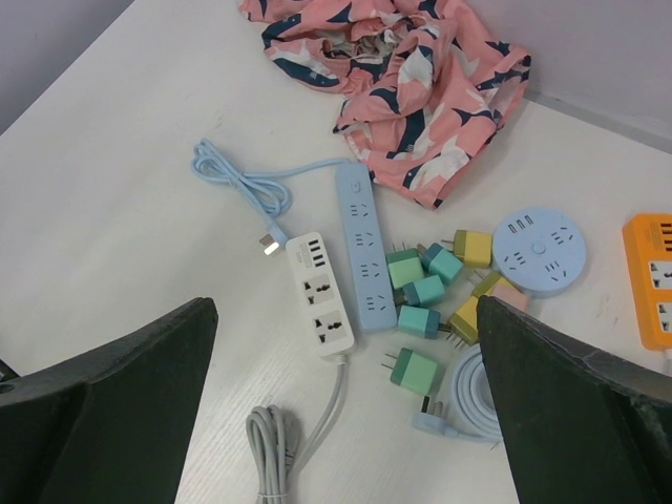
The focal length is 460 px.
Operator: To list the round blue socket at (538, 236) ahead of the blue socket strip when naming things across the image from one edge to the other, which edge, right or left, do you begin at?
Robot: right
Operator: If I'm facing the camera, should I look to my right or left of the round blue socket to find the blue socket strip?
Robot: right
